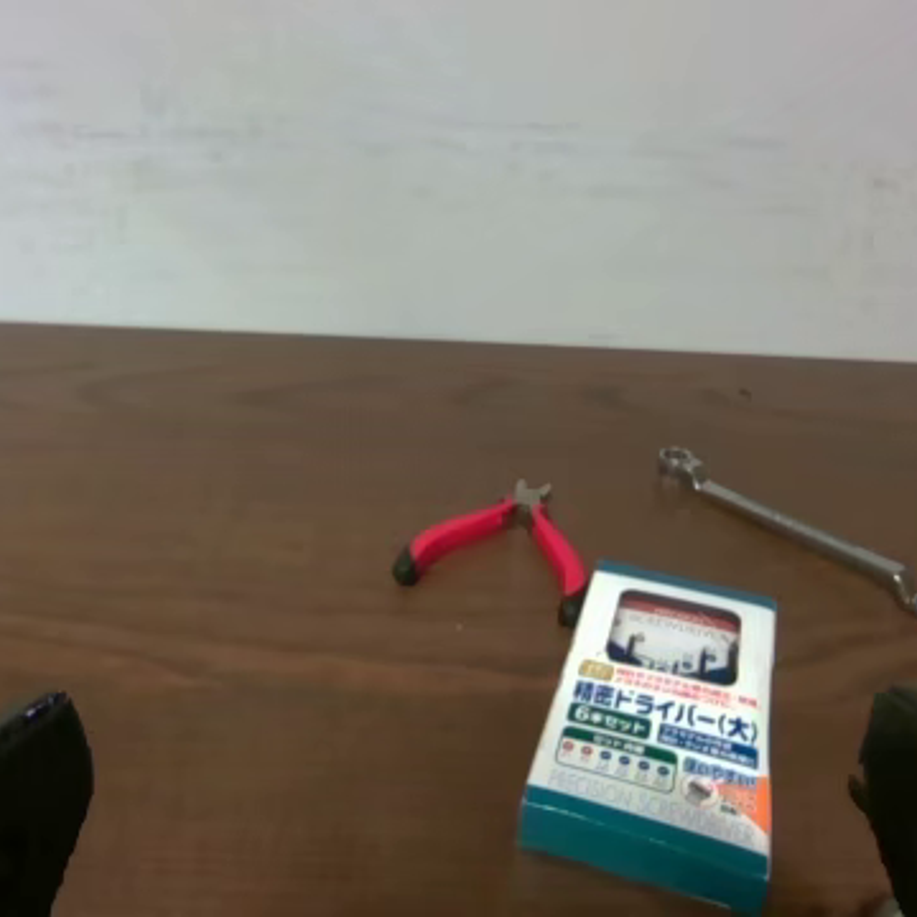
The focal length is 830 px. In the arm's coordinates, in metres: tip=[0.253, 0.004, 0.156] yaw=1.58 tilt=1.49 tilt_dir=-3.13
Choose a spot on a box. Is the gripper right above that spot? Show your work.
Box: pixel (655, 727)
Spot straight below the gripper: below the picture
Error right in the picture ≈ 0.069 m
Error up in the picture ≈ 0.137 m
Picture right, in the arm's axes = (cos(yaw), sin(yaw)) = (cos(1.58), sin(1.58)) = (-0.009, 1.000)
Picture up, in the arm's axes = (-sin(yaw), cos(yaw)) = (-1.000, -0.009)
Move = error right * picture right + error up * picture up = 0.069 * (-0.009, 1.000) + 0.137 * (-1.000, -0.009) = (-0.138, 0.068) m
New position = tip + move = (0.253, 0.004) + (-0.138, 0.068) = (0.115, 0.072) m
Length of the move = sqrt((-0.138)^2 + 0.068^2) = 0.154 m
Lined up (within 0.02 m)? 0.154 >= 0.02, so no
